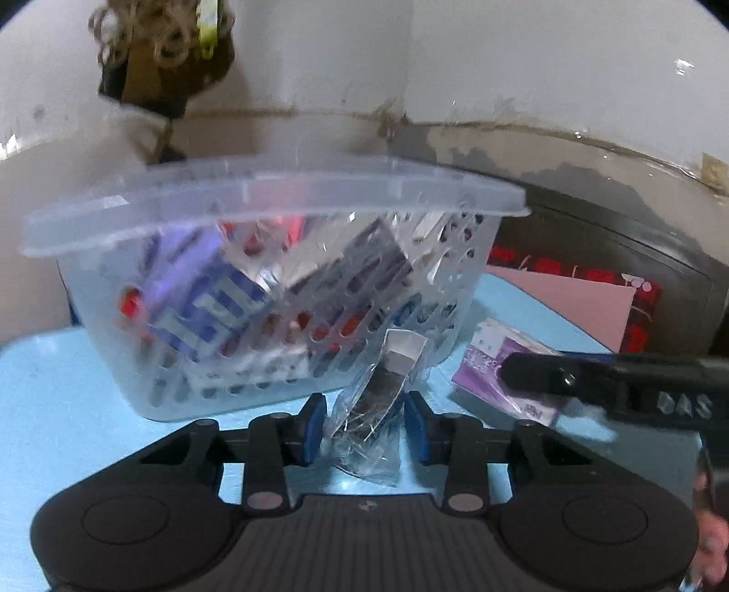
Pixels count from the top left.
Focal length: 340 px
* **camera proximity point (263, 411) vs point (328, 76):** Point (263, 411).
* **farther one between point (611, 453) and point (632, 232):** Point (632, 232).
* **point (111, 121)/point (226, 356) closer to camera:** Point (226, 356).
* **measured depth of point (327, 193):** 0.13 metres.
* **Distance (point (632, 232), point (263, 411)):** 0.97 metres.
